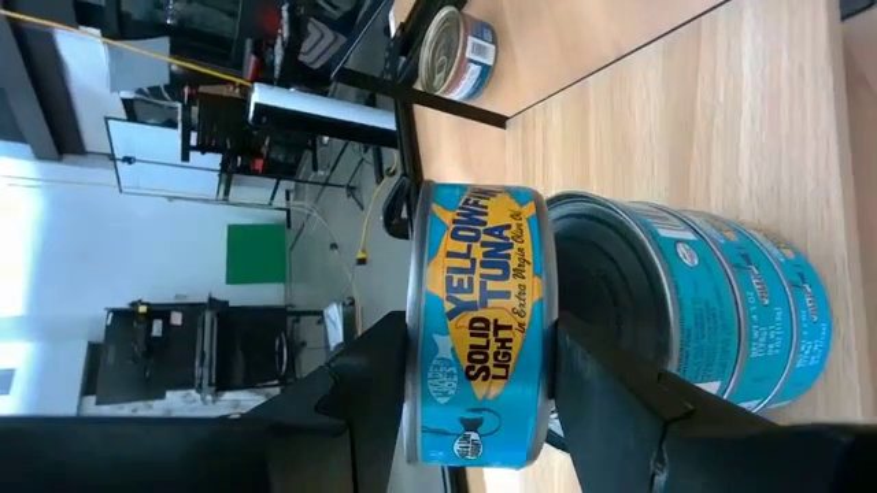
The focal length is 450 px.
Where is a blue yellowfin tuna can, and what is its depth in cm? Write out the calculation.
Position in the image: (478, 274)
Opposite edges: (408, 322), (553, 330)
Apparent size = √((553 − 408)² + (330 − 322)²) = 145 px
Physical size ≈ 3.0 cm
Depth = focal length × physical size ÷ apparent size = 450 × 3.0 ÷ 145 = 9.3 cm
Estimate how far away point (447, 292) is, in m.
0.093
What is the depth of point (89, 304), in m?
3.586
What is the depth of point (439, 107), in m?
0.305
